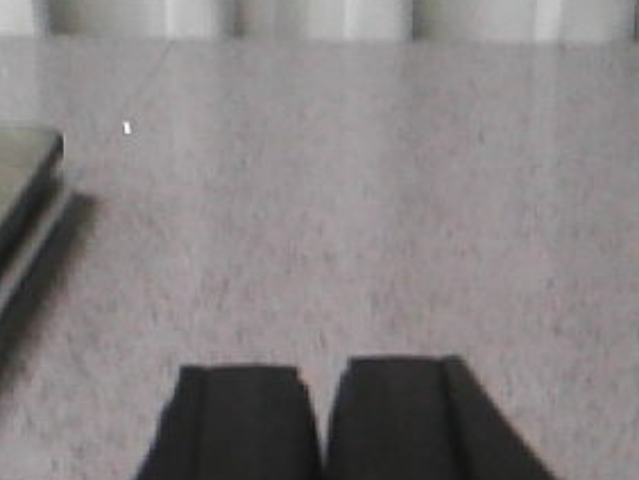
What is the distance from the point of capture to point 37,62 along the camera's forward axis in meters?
0.73

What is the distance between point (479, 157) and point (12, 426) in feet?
0.98

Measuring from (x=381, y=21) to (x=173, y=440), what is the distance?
0.71 meters

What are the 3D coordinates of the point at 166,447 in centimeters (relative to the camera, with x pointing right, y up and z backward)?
(-1.3, -1.8, -9.7)

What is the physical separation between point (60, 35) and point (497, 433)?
759 millimetres

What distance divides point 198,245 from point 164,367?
3.85 inches

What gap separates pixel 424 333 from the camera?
0.40 meters

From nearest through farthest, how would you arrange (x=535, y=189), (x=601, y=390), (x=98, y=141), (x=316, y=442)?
(x=316, y=442), (x=601, y=390), (x=535, y=189), (x=98, y=141)

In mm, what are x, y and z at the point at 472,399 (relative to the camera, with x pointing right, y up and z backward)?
(14, -14, -104)

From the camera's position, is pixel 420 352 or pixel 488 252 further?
pixel 488 252

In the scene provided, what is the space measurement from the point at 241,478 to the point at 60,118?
0.56 meters

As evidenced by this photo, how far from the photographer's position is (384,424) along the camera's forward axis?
102 millimetres

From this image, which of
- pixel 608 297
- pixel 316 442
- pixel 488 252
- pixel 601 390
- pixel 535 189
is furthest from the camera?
pixel 535 189

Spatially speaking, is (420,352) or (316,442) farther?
(420,352)

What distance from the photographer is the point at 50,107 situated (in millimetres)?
645

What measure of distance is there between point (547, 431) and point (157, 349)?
0.13 m

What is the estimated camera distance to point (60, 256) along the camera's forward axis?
1.506ft

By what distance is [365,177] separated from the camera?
1.778 feet

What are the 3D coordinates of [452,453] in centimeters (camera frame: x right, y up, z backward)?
(1.1, -1.8, -9.8)

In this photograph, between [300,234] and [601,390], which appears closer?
[601,390]

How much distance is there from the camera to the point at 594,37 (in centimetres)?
78.8

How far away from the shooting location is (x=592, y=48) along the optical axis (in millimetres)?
770

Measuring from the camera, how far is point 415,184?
53.6 cm
